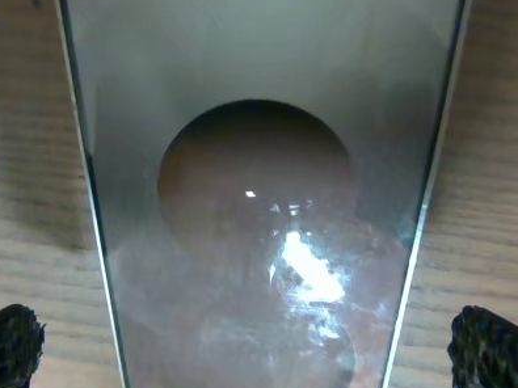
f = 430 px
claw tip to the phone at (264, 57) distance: 6 centimeters.
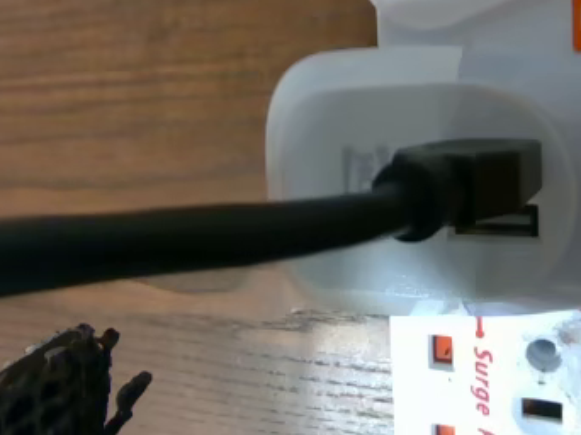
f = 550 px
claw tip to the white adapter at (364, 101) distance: 4 centimeters.
